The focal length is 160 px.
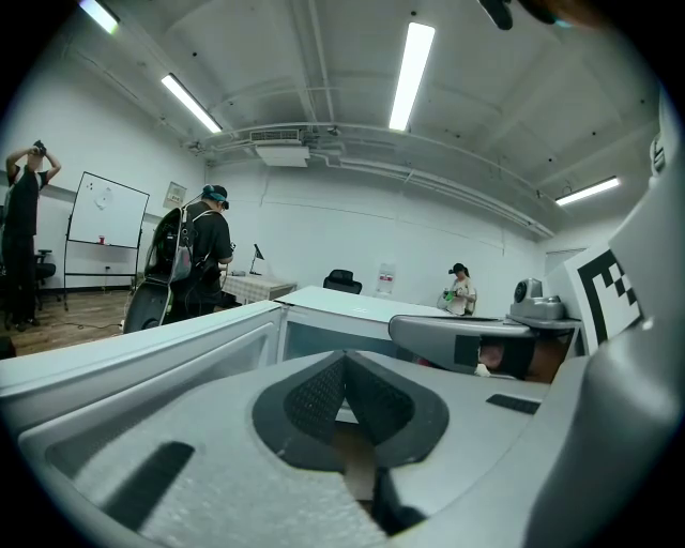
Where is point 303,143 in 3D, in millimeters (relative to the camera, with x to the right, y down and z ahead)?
(-625, -2063, 2154)

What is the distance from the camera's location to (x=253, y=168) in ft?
9.42

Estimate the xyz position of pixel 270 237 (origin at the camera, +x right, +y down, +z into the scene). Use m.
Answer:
(-1.337, -0.661, 2.817)

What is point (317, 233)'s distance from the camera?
108.30 inches

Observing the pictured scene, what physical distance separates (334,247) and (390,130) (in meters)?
1.90

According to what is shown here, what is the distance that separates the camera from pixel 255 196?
9.381 feet

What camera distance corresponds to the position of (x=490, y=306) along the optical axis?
249.0 cm

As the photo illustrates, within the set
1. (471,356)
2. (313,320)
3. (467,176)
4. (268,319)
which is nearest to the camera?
(471,356)

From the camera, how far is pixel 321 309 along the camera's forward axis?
26.5 centimetres

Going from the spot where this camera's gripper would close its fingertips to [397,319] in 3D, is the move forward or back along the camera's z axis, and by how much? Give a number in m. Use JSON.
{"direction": "forward", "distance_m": 0.031}

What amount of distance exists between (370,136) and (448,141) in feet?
4.67

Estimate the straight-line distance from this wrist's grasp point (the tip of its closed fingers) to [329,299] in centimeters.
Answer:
26.7

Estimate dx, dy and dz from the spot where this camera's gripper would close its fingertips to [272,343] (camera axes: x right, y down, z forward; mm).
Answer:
(-122, 61, 129)

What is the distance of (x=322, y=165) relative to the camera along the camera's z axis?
2.77 metres

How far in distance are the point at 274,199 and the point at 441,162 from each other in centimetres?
320.6

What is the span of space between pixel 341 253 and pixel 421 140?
2.31 meters

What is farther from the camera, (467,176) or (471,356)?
(467,176)

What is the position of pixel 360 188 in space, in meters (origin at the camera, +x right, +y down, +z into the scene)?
(0.316, -1.509, 2.713)

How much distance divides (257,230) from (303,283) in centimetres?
137.1

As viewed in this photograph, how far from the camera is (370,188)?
269.9cm

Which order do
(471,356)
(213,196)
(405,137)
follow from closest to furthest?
(471,356) < (213,196) < (405,137)

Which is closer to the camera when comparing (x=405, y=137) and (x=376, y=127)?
(x=376, y=127)

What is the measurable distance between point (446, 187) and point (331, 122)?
1977mm

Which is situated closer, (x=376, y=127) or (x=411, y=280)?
(x=376, y=127)

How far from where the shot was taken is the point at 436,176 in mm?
2039

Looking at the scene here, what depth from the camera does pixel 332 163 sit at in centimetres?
236.6

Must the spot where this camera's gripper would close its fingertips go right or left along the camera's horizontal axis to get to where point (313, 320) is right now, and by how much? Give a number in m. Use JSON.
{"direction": "left", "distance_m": 0.058}
